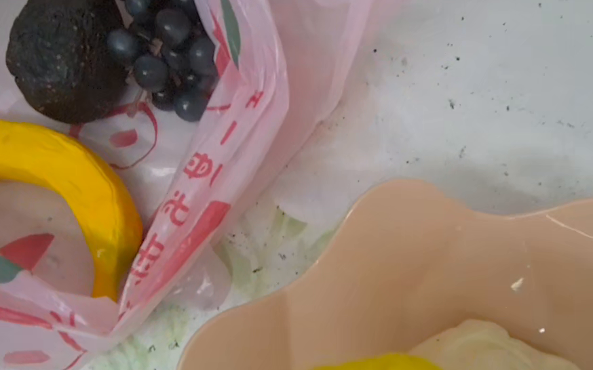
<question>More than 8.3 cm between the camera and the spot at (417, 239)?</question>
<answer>Yep</answer>
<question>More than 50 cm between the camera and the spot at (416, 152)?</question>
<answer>Nope</answer>
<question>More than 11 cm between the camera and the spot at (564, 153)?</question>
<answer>Yep</answer>
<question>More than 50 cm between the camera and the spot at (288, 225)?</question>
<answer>Nope</answer>
